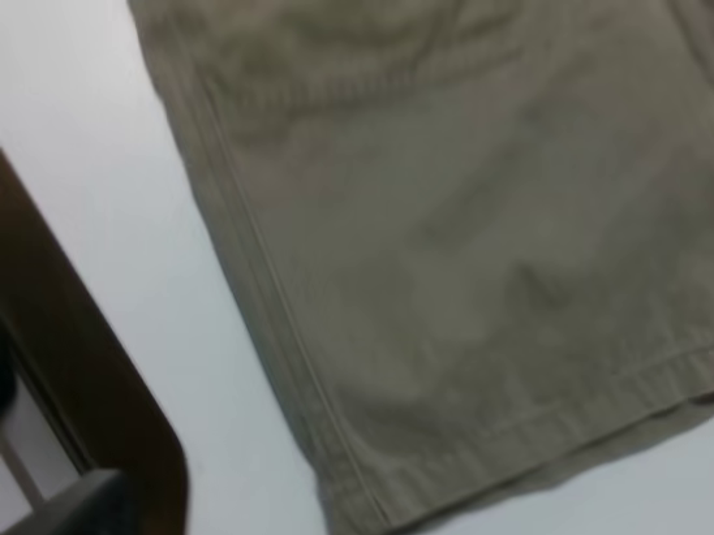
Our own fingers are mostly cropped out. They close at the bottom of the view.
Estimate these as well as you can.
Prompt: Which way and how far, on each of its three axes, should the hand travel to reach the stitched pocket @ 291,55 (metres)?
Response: left by 0.056 m, up by 0.049 m and forward by 0.255 m

